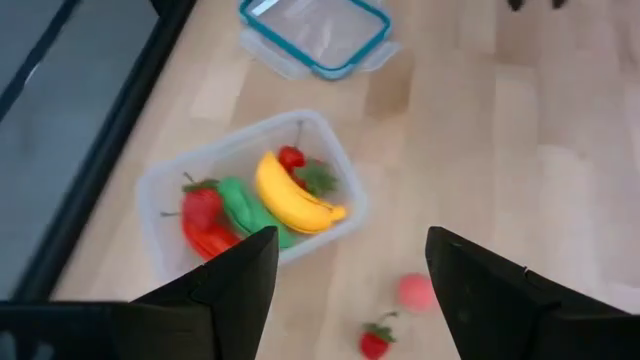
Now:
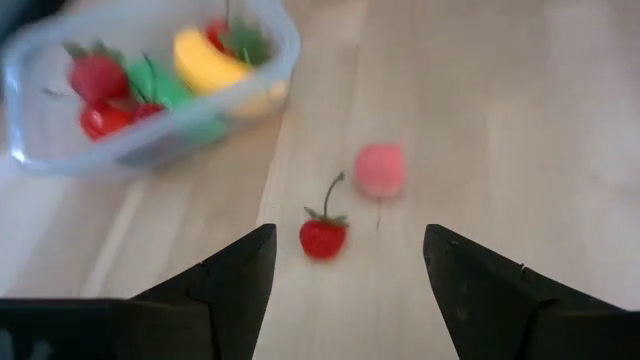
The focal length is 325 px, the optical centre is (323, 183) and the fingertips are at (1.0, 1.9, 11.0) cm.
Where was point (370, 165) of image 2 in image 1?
[409, 292]
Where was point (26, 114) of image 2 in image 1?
[156, 232]
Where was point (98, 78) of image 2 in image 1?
[206, 211]
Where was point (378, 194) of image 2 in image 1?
[415, 312]
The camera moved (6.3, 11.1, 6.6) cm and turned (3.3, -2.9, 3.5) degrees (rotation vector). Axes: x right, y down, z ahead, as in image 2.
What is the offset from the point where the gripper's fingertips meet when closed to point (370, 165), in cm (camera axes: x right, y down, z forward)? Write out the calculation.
Same point in image 1: (409, 292)
Lens distortion: small
With the camera's turn undone = (409, 292) rotated by (-3.3, 2.9, -3.5) degrees = (436, 309)
Shift in y = 309 - 165 = 144 px
Pixels from centre = 309 - 183 = 126 px
Depth = (focal length * move down - pixels from centre * move ahead) / shift = (325 * 11.1 - 126 * 6.6) / 144 = (3607.5 - 831.6) / 144 = 2775.9 / 144 = 19.3 cm
Right of the camera = (x - centre x) * depth / focal length = (370 - 323) * 19.3 / 325 = 2.8 cm
Down from the camera = (y - centre y) * depth / focal length = (165 - 183) * 19.3 / 325 = -1.1 cm
Offset = (right, down, depth) - fingertips = (2.8, -1.1, 19.3) - (1.0, 1.9, 11.0) = (1.8, -3.0, 8.3) cm
Between the fingers? no
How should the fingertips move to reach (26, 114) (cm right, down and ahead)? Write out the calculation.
Same point in image 1: (156, 232)
Lens distortion: small
With the camera's turn undone = (156, 232) rotated by (-3.3, 2.9, -3.5) degrees = (178, 259)
Shift in x = 178 - 26 = 152 px
Pixels from centre = 178 - 323 = -145 px
Depth = (focal length * move right - pixels from centre * move ahead) / shift = (325 * 6.3 - (-145) * 6.6) / 152 = (2047.5 - (-957)) / 152 = 3004.5 / 152 = 19.8 cm
Right of the camera: about -18.3 cm
Down from the camera: about -4.3 cm
Offset = (right, down, depth) - fingertips = (-18.3, -4.3, 19.8) - (1.0, 1.9, 11.0) = (-19.3, -6.2, 8.8) cm
Between the fingers? no
